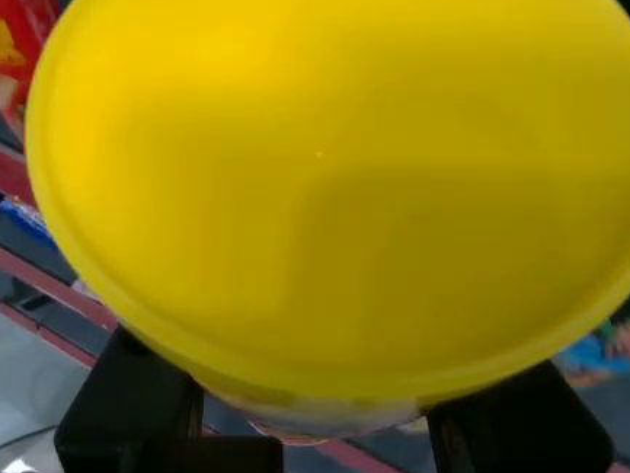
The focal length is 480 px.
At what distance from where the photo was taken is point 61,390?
111.2 cm

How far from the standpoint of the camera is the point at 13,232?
29.82 inches

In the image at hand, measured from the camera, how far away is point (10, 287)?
1.091 m

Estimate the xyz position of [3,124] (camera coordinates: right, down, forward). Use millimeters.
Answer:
(-261, -94, 376)

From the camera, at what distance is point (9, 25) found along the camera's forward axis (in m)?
0.237

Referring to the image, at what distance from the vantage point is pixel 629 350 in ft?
0.802

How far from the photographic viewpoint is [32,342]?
3.774ft

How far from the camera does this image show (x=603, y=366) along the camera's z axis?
262mm

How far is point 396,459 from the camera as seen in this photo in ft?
2.227

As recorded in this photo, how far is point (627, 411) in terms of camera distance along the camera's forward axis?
31.8 cm
